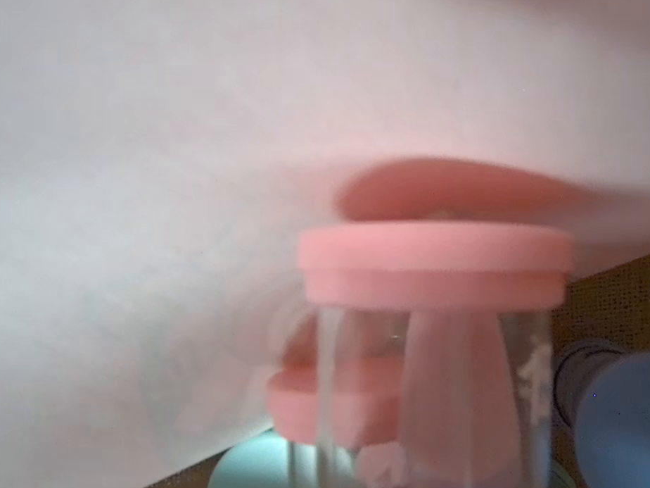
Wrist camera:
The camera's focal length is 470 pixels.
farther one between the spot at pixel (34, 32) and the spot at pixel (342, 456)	The spot at pixel (342, 456)
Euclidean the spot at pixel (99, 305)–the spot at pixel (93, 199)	0.7 in
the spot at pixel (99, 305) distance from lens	2.7 in
